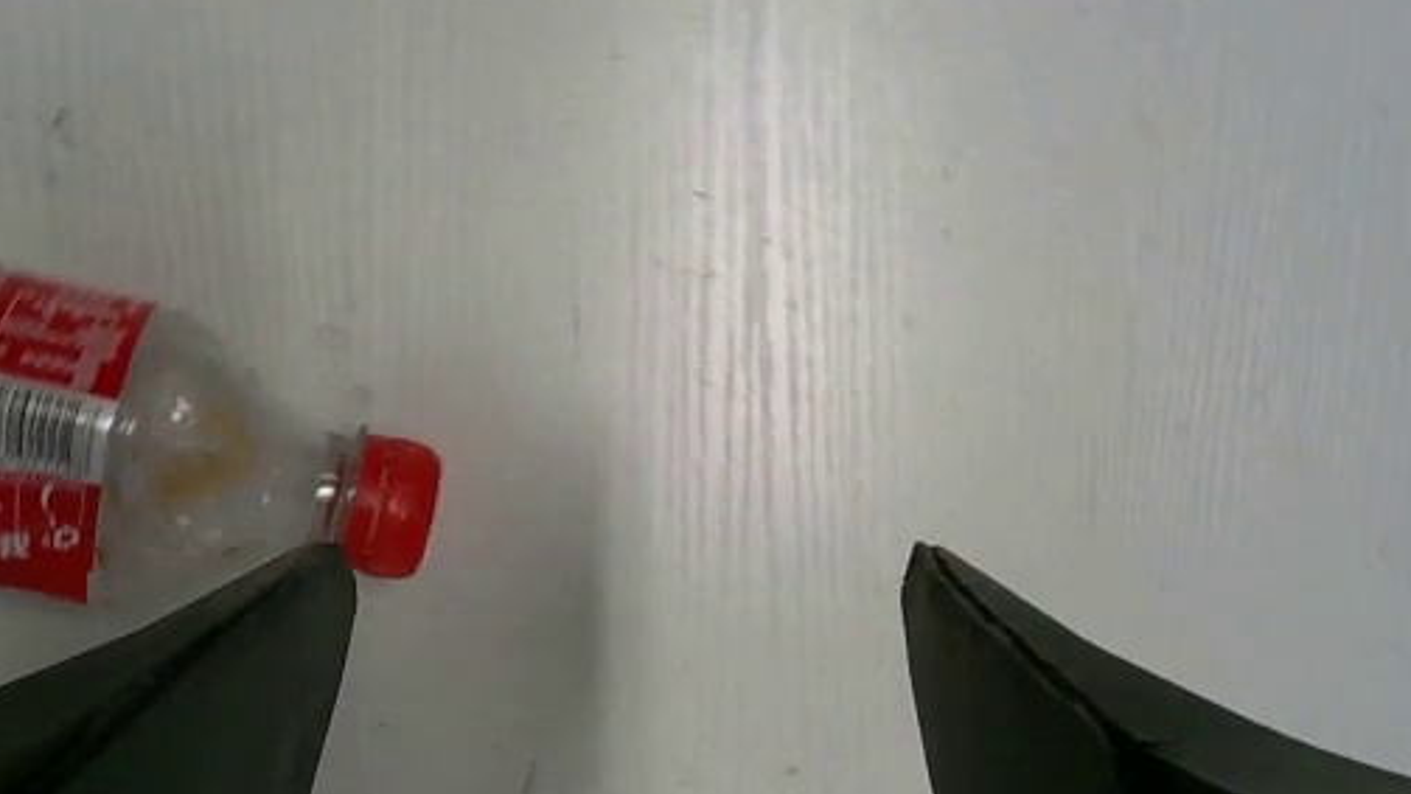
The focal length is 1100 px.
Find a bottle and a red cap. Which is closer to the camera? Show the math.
Bottle: pixel (1, 427), depth ≈ 19.0 cm
Red cap: pixel (399, 469), depth ≈ 23.3 cm
Comparison: 19.0 < 23.3
Answer: bottle
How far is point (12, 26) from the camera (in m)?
0.23
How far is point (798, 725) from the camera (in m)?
0.28
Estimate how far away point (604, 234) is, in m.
0.26
